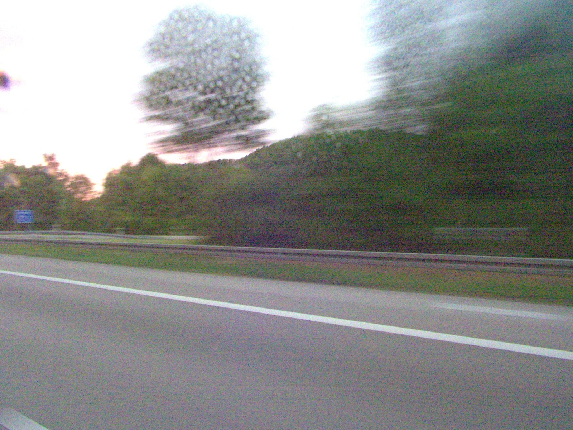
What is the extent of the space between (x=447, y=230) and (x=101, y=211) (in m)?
48.9

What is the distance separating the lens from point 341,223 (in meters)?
13.3

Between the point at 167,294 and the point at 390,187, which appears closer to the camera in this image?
the point at 167,294

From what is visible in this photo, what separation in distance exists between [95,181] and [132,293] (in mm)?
51001

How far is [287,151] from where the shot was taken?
1425 centimetres

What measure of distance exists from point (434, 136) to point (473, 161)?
1.61 m

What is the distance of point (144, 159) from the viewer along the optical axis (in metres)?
54.7

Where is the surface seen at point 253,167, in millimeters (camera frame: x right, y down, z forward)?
(-1631, -2226, 17323)

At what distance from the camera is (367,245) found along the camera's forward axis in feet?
41.8

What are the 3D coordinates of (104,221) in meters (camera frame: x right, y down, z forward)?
(-26.08, 0.88, 48.77)

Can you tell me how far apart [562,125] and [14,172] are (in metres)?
66.3

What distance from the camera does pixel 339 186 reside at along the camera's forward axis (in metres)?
13.4

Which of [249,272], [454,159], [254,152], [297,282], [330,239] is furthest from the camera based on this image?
[254,152]

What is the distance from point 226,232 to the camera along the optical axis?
1602cm

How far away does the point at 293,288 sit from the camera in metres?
8.15

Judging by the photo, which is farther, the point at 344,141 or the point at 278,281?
the point at 344,141

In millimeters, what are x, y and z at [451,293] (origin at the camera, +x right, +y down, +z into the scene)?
(3431, 1586, 7524)

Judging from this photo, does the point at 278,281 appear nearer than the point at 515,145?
Yes

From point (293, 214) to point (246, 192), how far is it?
3030mm

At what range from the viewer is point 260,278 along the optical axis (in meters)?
9.78

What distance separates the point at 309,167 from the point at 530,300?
28.4ft

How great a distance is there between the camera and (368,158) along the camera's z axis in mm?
13473

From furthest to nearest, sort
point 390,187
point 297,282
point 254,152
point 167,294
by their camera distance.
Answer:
point 254,152 → point 390,187 → point 297,282 → point 167,294
